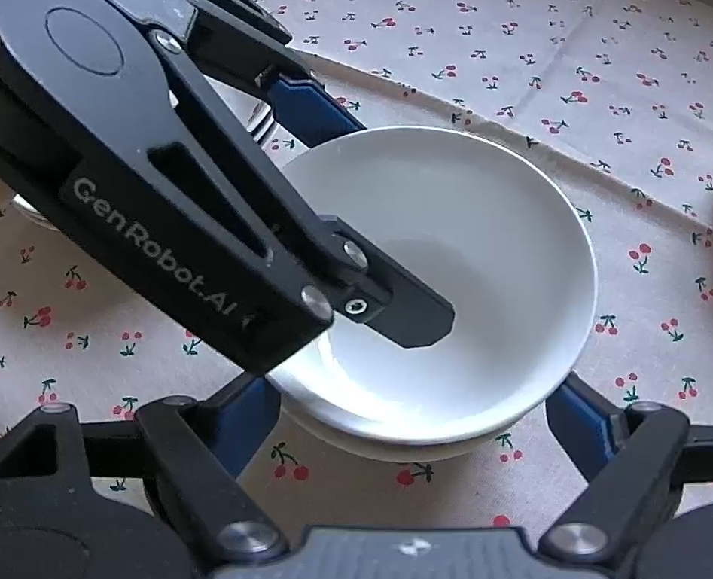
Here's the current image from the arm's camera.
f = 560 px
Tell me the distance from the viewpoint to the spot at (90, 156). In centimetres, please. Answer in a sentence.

The spot at (90, 156) lies at roughly 7.2 centimetres from the camera.

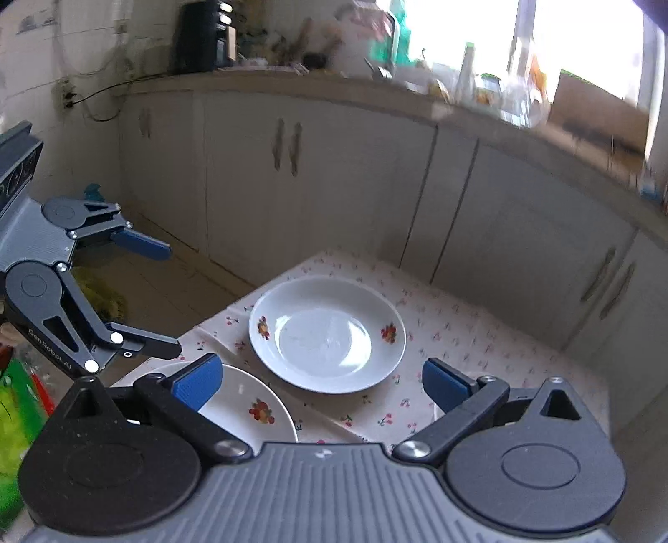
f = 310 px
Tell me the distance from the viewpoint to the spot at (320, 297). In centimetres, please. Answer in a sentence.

The spot at (320, 297) lies at roughly 41.5 centimetres from the camera.

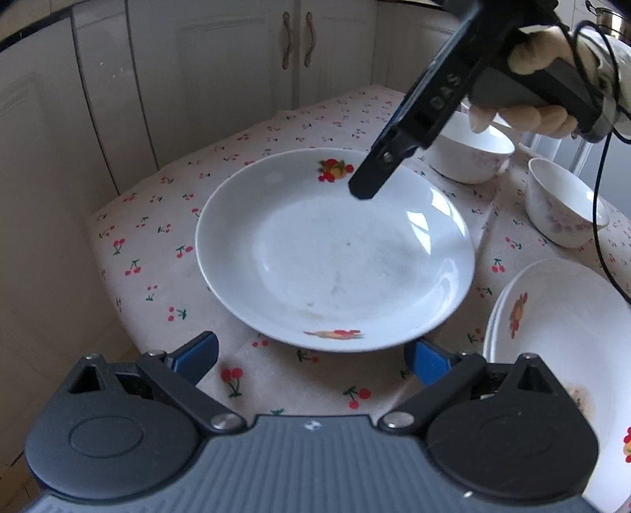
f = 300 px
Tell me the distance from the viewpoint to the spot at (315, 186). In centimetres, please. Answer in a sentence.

The spot at (315, 186) lies at roughly 24.1 centimetres from the camera.

